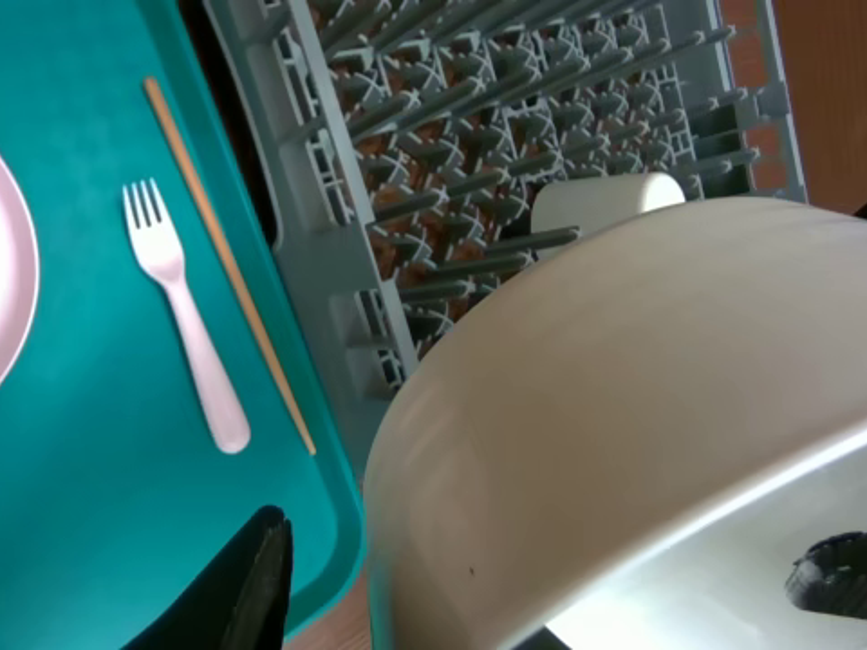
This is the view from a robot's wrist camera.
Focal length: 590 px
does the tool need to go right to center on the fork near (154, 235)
No.

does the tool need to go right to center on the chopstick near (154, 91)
No.

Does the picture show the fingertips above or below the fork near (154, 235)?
In the picture, the fingertips are below the fork near (154, 235).

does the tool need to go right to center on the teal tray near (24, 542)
No.

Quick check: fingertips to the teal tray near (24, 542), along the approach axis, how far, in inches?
Around 5.6 inches forward.

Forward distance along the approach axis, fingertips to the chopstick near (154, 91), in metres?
That'd be 0.276 metres.

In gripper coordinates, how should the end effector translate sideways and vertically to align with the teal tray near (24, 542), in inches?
Go 6.4 inches left and 6.0 inches down.

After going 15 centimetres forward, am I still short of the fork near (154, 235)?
Yes.

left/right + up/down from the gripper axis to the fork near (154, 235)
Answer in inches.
Move 4.3 inches left and 1.0 inches down.

